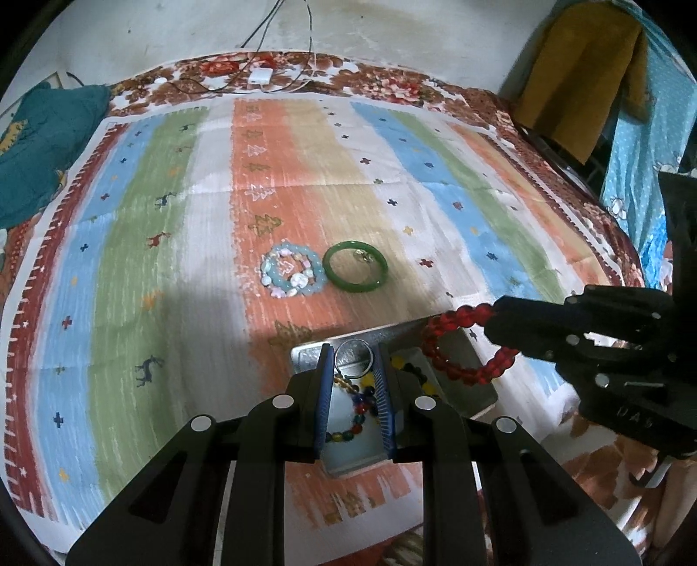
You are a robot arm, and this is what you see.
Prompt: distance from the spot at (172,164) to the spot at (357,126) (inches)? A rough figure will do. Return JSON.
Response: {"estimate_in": 16}

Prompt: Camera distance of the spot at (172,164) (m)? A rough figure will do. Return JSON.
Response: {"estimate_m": 0.34}

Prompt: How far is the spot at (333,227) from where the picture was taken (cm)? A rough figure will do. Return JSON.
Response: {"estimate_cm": 34}

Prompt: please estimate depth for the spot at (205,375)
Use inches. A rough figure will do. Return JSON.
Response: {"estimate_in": 8}

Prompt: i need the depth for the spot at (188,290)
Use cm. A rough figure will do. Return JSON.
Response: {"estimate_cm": 24}

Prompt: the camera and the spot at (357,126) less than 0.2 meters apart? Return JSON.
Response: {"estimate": false}

